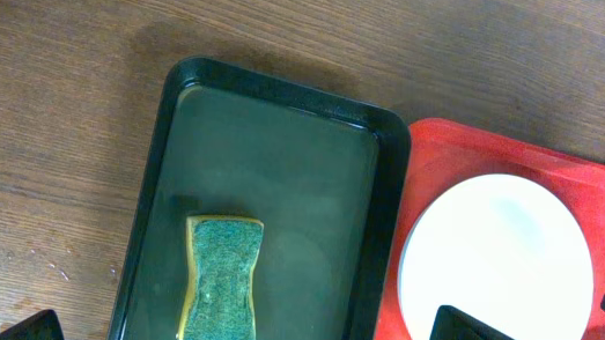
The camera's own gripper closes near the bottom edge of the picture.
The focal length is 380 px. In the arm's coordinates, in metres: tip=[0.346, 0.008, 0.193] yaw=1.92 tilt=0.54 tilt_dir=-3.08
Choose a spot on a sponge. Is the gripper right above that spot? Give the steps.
Sponge: pixel (223, 236)
Where the gripper would land: (205, 258)
Offset right in the picture ~ 0.012 m
Offset up in the picture ~ 0.016 m
Picture right, in the arm's axes = (cos(yaw), sin(yaw)) = (cos(1.92), sin(1.92)) = (-0.342, 0.940)
Picture up, in the arm's axes = (-sin(yaw), cos(yaw)) = (-0.940, -0.342)
Move = offset right * picture right + offset up * picture up = 0.012 * (-0.342, 0.940) + 0.016 * (-0.940, -0.342) = (-0.019, 0.006) m
Goal = tip + move = (0.346, 0.008) + (-0.019, 0.006) = (0.327, 0.014) m
Distance to move = sqrt((-0.019)**2 + 0.006**2) = 0.01992 m
Lined up (within 0.02 m)? 0.01992 < 0.02, so yes
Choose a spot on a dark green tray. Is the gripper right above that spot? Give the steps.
Dark green tray: pixel (275, 153)
Where the gripper would land: (205, 258)
Offset right in the picture ~ 0.057 m
Offset up in the picture ~ 0.083 m
Picture right, in the arm's axes = (cos(yaw), sin(yaw)) = (cos(1.92), sin(1.92)) = (-0.342, 0.940)
Picture up, in the arm's axes = (-sin(yaw), cos(yaw)) = (-0.940, -0.342)
Move = offset right * picture right + offset up * picture up = 0.057 * (-0.342, 0.940) + 0.083 * (-0.940, -0.342) = (-0.098, 0.025) m
Goal = tip + move = (0.346, 0.008) + (-0.098, 0.025) = (0.248, 0.033) m
Distance to move = sqrt((-0.098)**2 + 0.025**2) = 0.101 m
Lined up (within 0.02 m)? 0.101 >= 0.02, so no
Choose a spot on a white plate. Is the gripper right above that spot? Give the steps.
White plate: pixel (496, 257)
Where the gripper would land: (205, 258)
Offset right in the picture ~ 0.266 m
Offset up in the picture ~ -0.004 m
Picture right, in the arm's axes = (cos(yaw), sin(yaw)) = (cos(1.92), sin(1.92)) = (-0.342, 0.940)
Picture up, in the arm's axes = (-sin(yaw), cos(yaw)) = (-0.940, -0.342)
Move = offset right * picture right + offset up * picture up = 0.266 * (-0.342, 0.940) + (-0.004) * (-0.940, -0.342) = (-0.087, 0.251) m
Goal = tip + move = (0.346, 0.008) + (-0.087, 0.251) = (0.259, 0.259) m
Distance to move = sqrt((-0.087)**2 + 0.251**2) = 0.266 m
Lined up (within 0.02 m)? 0.266 >= 0.02, so no
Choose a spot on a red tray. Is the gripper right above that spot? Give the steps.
Red tray: pixel (458, 153)
Where the gripper would land: (205, 258)
Offset right in the picture ~ 0.228 m
Offset up in the picture ~ 0.091 m
Picture right, in the arm's axes = (cos(yaw), sin(yaw)) = (cos(1.92), sin(1.92)) = (-0.342, 0.940)
Picture up, in the arm's axes = (-sin(yaw), cos(yaw)) = (-0.940, -0.342)
Move = offset right * picture right + offset up * picture up = 0.228 * (-0.342, 0.940) + 0.091 * (-0.940, -0.342) = (-0.164, 0.183) m
Goal = tip + move = (0.346, 0.008) + (-0.164, 0.183) = (0.182, 0.191) m
Distance to move = sqrt((-0.164)**2 + 0.183**2) = 0.246 m
Lined up (within 0.02 m)? 0.246 >= 0.02, so no
